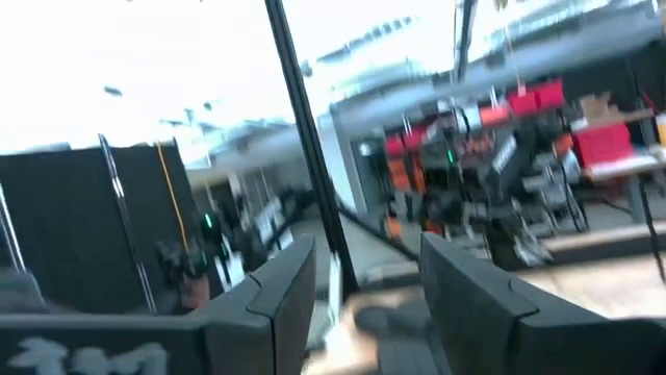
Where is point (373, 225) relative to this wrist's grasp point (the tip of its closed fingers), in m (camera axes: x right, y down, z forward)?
(0.082, 0.069, 0.700)

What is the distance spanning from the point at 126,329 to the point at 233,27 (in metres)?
3.818

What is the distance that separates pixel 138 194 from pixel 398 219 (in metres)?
2.045

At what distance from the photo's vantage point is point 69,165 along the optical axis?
1926mm

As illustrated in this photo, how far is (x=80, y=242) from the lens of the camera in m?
1.858

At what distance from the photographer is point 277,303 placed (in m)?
0.062

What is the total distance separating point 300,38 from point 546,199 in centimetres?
306.5

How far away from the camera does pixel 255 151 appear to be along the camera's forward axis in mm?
4896

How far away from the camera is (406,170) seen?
9.100ft

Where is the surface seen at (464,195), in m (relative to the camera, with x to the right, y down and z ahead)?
(0.246, 0.011, 0.632)

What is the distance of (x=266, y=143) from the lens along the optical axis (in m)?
4.880

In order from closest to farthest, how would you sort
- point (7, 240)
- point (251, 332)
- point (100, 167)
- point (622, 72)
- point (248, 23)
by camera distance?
point (251, 332) < point (7, 240) < point (100, 167) < point (248, 23) < point (622, 72)

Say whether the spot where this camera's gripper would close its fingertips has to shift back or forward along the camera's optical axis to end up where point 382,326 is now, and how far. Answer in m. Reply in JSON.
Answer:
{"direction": "forward", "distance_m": 0.493}

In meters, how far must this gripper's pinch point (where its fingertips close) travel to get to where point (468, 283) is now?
0.041

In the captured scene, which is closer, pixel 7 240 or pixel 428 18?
pixel 7 240

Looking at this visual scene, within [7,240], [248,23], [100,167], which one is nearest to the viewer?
[7,240]

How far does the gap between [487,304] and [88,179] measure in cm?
242.6

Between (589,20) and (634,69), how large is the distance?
768 millimetres

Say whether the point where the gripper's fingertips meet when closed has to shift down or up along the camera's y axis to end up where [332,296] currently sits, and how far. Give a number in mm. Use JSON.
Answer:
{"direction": "down", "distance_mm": 229}

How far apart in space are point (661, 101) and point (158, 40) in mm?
5412

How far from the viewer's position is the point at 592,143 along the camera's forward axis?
2118 mm

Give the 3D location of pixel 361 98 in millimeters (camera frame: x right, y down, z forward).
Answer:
(404, -1350, 4992)

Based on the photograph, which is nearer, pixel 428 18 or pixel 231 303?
pixel 231 303

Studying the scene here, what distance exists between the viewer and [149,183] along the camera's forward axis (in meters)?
2.217

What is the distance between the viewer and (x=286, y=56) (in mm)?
807

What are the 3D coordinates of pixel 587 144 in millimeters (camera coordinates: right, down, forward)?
(1619, -288, 2123)

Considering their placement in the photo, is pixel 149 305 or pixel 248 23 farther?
pixel 248 23
